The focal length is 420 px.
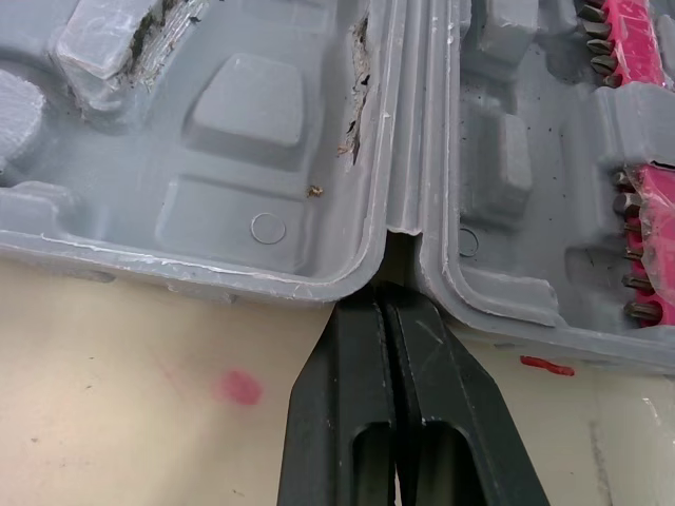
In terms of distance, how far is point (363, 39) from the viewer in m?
0.110

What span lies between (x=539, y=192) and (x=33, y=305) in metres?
0.130

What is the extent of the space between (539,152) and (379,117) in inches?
2.31

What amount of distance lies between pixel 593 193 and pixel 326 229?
0.076 meters

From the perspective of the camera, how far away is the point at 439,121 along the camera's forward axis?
0.298ft

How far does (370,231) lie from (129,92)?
0.067 meters

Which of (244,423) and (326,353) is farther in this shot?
(244,423)

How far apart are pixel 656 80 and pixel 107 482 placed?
0.596ft

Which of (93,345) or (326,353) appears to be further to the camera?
(93,345)

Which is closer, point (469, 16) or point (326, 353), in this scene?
point (326, 353)

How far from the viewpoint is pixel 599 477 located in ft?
0.340

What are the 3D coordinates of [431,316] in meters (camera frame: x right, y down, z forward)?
(0.016, 0.011, 0.075)

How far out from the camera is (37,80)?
9.5 centimetres

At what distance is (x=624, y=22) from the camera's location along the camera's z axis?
0.136 meters

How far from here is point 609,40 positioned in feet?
0.449

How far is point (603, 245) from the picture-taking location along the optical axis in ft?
0.369

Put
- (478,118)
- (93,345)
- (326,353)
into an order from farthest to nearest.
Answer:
(478,118)
(93,345)
(326,353)

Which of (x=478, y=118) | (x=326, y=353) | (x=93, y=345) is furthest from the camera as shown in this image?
(x=478, y=118)

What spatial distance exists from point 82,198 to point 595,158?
0.131m

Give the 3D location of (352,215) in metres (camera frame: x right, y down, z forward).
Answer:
(0.002, -0.008, 0.087)

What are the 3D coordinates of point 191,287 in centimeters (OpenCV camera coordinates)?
(-2.8, 0.6, 7.8)

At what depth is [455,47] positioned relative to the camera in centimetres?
10.1

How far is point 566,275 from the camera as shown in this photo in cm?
10.9
